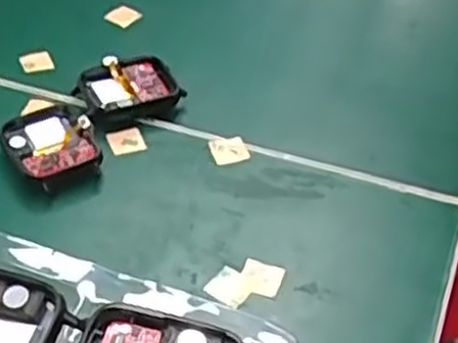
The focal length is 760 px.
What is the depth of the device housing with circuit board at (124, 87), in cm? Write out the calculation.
Edges: (76, 91), (185, 91)
Physical size ≈ 5.1 cm
Apparent size = 185 − 76 = 109 px
Depth = focal length × physical size / apparent size = 760 × 5.1 / 109 = 35.6 cm
